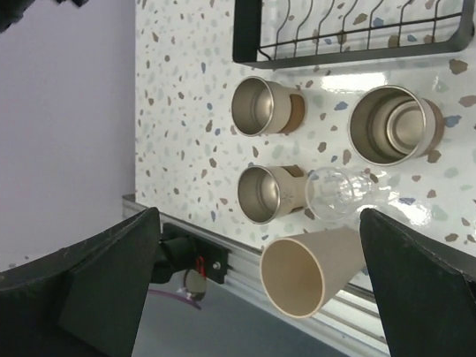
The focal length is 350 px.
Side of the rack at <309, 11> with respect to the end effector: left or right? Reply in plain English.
In this image, the rack sits on the gripper's right.
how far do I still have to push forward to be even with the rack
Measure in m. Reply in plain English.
The gripper's remaining advance to be level with the rack is 0.396 m.
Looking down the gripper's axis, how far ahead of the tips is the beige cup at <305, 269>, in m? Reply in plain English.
Moving straight along its axis, the tool tip reaches the level of the beige cup at <305, 269> after 0.104 m.
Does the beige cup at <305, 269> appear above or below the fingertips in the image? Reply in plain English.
In the image, the beige cup at <305, 269> is below the fingertips.
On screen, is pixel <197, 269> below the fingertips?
Yes.
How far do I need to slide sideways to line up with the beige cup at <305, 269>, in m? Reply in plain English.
The side offset from the fingertips to the beige cup at <305, 269> works out to 0.054 m right.
